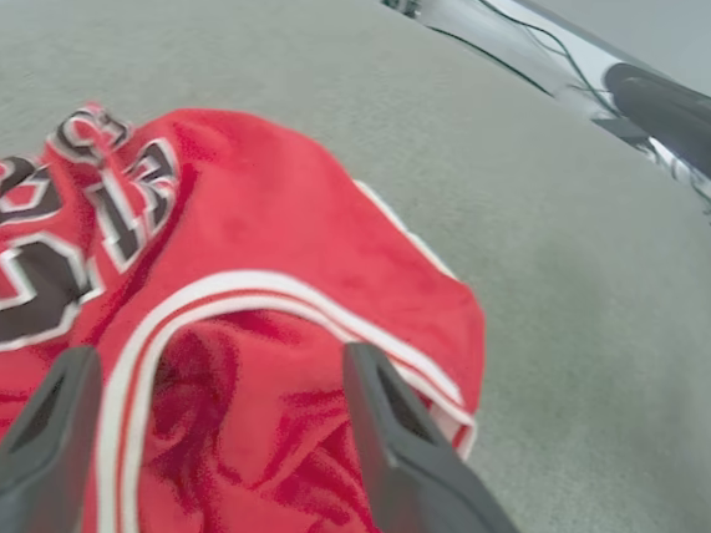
which is nearer, the spot at <166, 85> or the spot at <681, 275>
The spot at <166, 85>.

Checking: how far is the spot at <470, 70> from my camera right now?
Roughly 448 millimetres.

Going by depth from the camera, is the spot at <558, 351> the nearer one relative to the spot at <455, 118>? Answer yes or no.
Yes.

Which is more close to camera, the spot at <430, 69> or the spot at <584, 324>?
The spot at <584, 324>.

